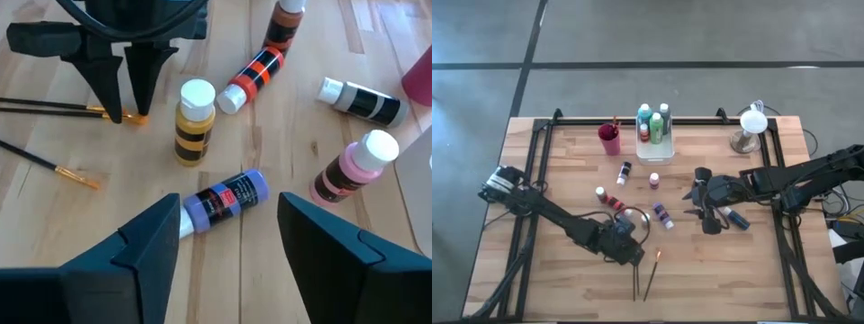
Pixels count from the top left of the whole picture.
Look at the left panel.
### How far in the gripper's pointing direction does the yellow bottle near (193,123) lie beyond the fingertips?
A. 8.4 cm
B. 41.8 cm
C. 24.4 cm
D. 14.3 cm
D

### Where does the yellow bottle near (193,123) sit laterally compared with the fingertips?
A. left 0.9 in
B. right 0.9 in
A

